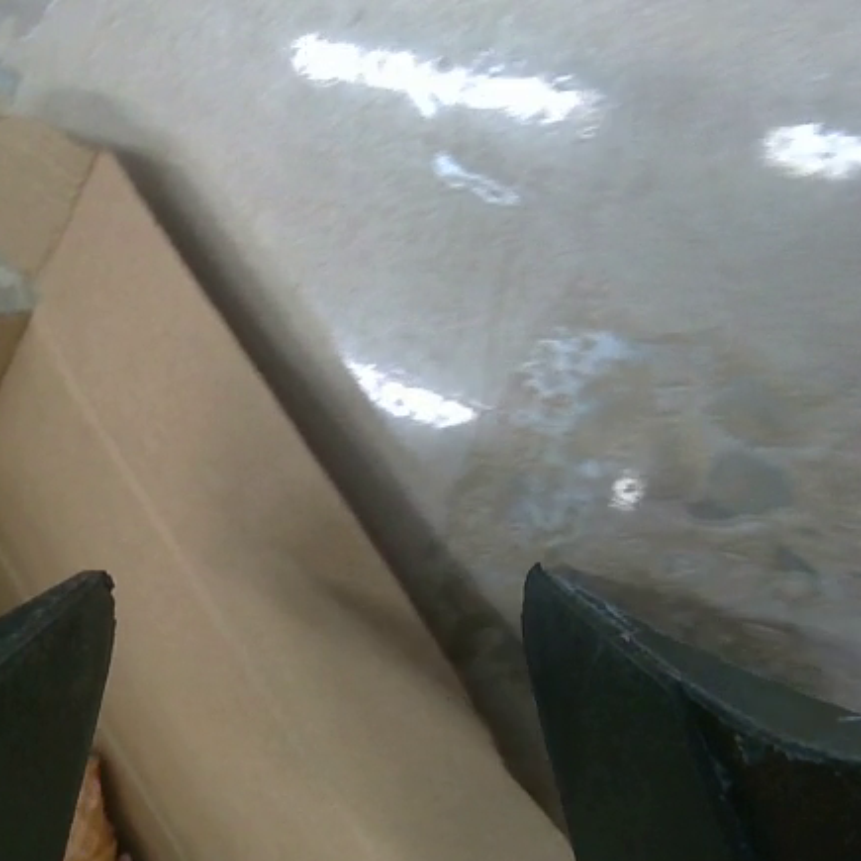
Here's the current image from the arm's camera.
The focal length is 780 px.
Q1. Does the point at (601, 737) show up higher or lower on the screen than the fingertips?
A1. Lower.

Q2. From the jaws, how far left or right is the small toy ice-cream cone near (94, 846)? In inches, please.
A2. Left 2.8 inches.

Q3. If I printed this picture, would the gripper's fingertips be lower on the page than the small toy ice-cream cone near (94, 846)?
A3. No.

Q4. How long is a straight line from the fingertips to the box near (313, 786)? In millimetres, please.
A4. 78 millimetres.

